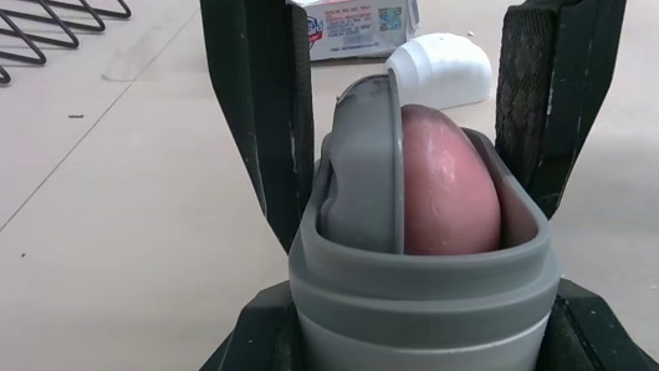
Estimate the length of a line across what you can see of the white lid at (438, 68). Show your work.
Real size ≈ 4.4 cm
Edge pixels: (433, 34), (446, 109)
Apparent size = √((446 - 433)² + (109 - 34)²) = 76 px
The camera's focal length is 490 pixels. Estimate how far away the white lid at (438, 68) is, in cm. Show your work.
Distance = focal length × real size / apparent size = 490 × 4.4 / 76 = 28.4 cm
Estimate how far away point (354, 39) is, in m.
0.321
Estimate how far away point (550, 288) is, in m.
0.068
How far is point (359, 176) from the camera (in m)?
0.070
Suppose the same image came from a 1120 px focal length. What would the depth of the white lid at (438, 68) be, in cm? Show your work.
Distance = focal length × real size / apparent size = 1120 × 4.4 / 76 = 64.8 cm
